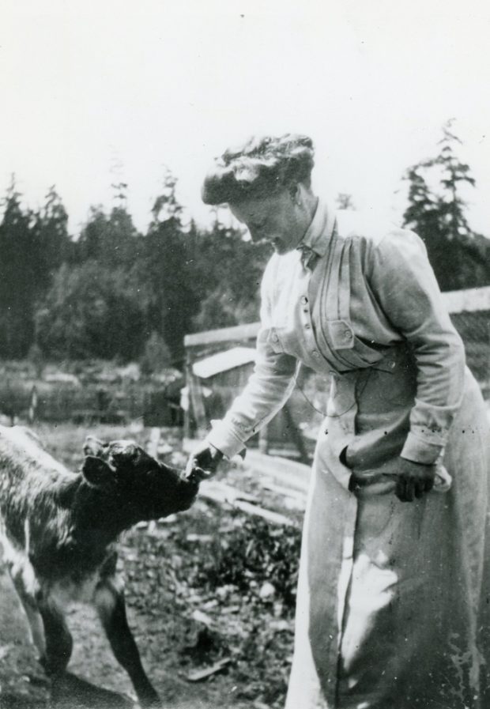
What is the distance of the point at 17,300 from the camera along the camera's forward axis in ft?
10.3

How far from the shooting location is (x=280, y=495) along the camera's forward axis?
337 centimetres

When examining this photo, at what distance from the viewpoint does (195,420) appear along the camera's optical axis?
3150 millimetres

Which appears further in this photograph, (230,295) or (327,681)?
(230,295)

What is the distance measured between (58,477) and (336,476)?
1.17 meters

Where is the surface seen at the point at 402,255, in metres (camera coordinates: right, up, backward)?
(0.45, 0.28, -2.27)

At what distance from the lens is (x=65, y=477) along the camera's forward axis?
308cm

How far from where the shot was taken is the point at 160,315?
3047mm

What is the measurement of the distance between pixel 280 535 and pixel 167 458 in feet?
2.05

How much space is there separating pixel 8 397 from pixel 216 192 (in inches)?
51.3

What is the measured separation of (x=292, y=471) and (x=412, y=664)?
3.45 ft

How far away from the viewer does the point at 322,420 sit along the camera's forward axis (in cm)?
294

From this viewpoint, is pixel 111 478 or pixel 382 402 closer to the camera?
pixel 382 402

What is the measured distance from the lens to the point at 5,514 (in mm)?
3197

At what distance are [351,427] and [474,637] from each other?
2.57 ft

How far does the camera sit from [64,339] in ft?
10.3

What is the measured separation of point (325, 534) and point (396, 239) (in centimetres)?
95

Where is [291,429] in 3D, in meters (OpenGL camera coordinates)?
(0.19, -0.31, -3.27)

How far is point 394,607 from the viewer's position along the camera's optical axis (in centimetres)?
242

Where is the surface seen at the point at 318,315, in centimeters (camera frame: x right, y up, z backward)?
(22, 12, -239)

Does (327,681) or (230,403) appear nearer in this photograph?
(327,681)
